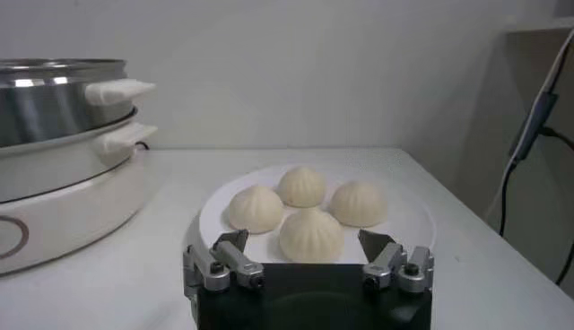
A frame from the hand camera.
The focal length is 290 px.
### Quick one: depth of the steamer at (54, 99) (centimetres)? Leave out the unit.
30.6

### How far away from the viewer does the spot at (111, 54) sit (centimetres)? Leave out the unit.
65.4

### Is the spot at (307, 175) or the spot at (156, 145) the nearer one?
spot at (307, 175)

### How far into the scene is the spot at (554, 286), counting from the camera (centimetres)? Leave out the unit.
31.5

